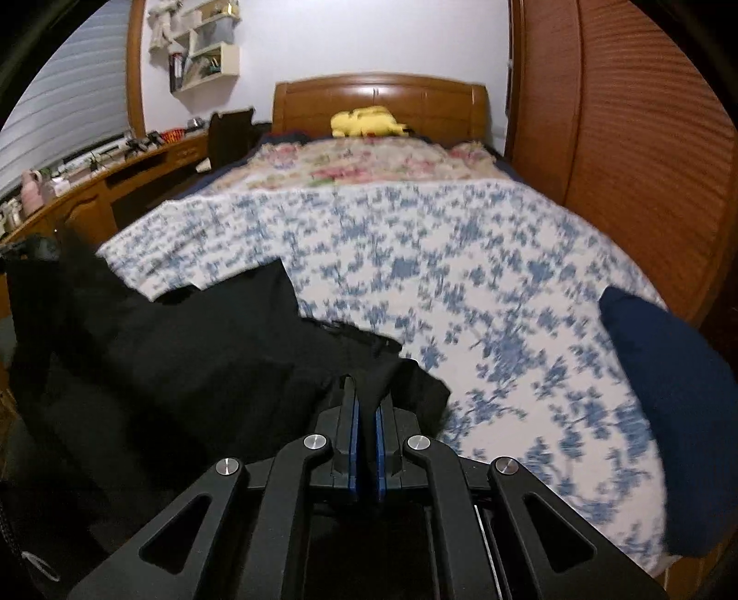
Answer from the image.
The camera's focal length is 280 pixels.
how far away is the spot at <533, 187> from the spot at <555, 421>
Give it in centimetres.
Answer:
124.8 centimetres
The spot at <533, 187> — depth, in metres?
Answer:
1.066 metres
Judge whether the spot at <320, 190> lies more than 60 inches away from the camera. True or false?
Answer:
False
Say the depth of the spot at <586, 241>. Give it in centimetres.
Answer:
46.3 centimetres
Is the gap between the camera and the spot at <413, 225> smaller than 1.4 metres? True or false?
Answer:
True
